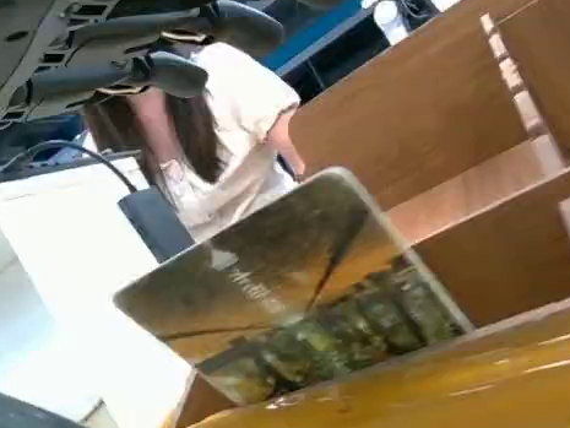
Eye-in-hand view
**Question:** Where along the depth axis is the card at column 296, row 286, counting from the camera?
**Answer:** 8.9 cm

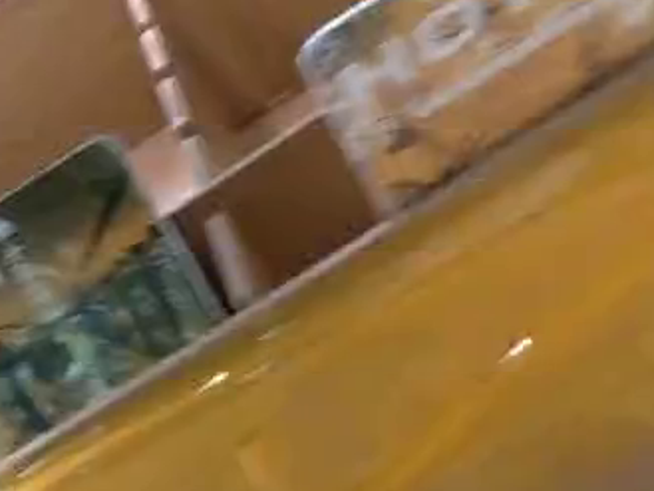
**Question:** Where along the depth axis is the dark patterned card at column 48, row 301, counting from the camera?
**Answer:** 15.9 cm

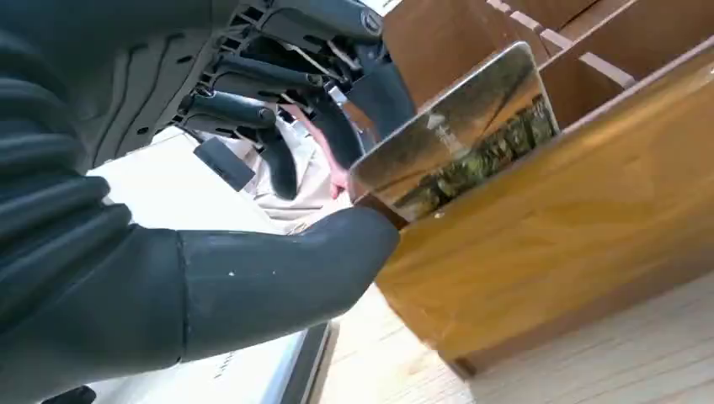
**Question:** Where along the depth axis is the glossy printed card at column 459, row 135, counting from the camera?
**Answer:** 10.6 cm

